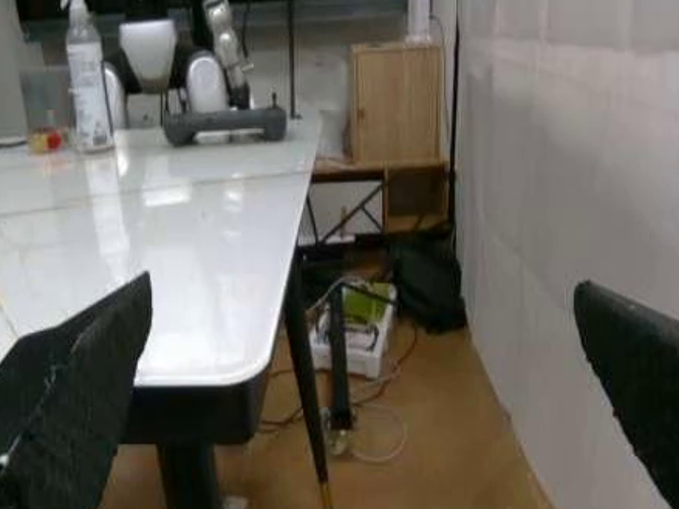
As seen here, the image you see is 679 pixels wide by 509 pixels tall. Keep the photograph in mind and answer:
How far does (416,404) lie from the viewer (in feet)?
5.51

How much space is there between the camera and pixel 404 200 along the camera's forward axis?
8.141ft

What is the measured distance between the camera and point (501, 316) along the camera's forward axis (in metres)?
1.56

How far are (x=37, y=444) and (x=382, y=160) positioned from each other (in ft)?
7.83

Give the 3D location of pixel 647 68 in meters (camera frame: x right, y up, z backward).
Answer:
(0.491, 0.221, -0.833)

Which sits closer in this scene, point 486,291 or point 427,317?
point 486,291

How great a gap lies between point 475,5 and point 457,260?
820 mm

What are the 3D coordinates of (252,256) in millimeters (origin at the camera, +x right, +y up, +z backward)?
(-82, -1, -467)

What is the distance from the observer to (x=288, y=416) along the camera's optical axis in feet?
5.42

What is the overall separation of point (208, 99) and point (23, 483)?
1196mm

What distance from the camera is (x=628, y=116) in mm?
883

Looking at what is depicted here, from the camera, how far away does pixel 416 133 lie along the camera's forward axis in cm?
239.0

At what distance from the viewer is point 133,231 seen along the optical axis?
53.5 centimetres

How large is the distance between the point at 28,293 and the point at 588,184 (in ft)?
3.22

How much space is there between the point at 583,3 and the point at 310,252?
1.53 m

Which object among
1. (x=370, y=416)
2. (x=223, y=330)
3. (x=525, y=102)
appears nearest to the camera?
(x=223, y=330)

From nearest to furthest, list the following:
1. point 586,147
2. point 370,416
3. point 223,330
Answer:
1. point 223,330
2. point 586,147
3. point 370,416

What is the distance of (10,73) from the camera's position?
8.555ft

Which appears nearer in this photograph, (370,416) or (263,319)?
(263,319)

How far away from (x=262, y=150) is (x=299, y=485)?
848 millimetres

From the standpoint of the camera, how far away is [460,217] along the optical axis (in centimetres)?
218.5

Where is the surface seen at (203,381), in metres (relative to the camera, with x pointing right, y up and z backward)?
(-0.087, -0.061, -0.313)

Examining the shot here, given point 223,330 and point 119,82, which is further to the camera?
point 119,82
